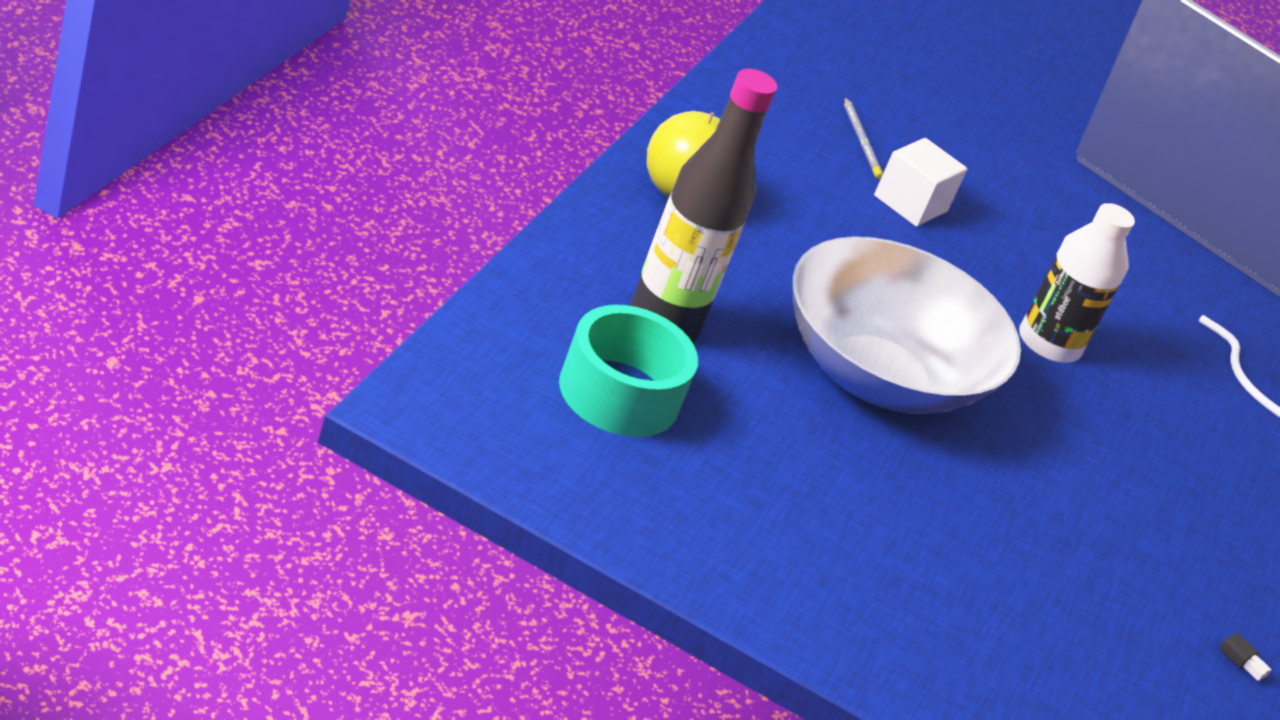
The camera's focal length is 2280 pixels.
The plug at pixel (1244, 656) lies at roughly 5.5 feet from the camera.
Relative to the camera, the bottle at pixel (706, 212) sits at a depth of 5.6 feet.
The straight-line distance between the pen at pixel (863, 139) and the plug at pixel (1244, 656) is 2.1 feet.
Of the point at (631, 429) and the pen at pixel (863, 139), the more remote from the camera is the pen at pixel (863, 139).
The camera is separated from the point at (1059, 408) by 6.1 feet.
